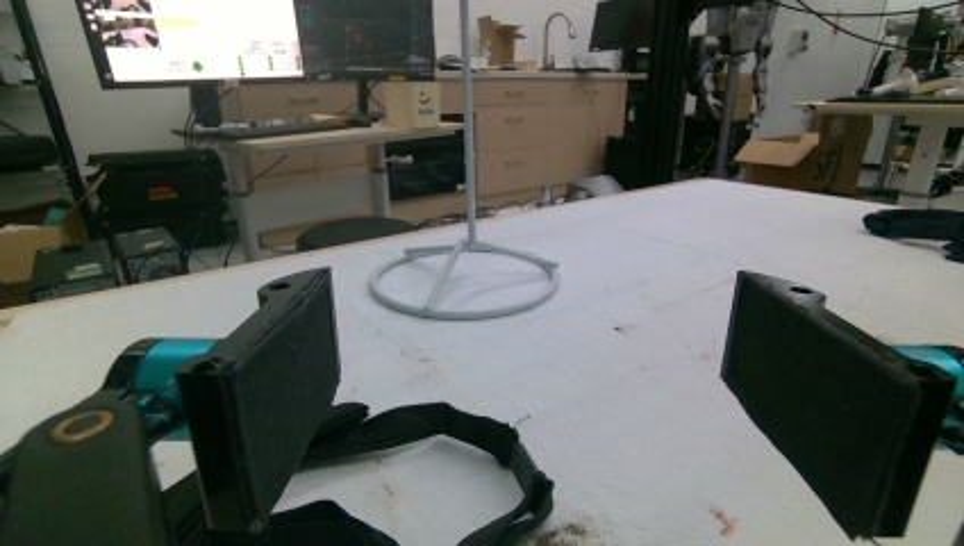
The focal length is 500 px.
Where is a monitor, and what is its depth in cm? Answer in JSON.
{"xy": [164, 42], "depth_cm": 136.5}
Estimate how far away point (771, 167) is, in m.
2.101
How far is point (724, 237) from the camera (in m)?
0.455
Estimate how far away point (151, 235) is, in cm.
157.0
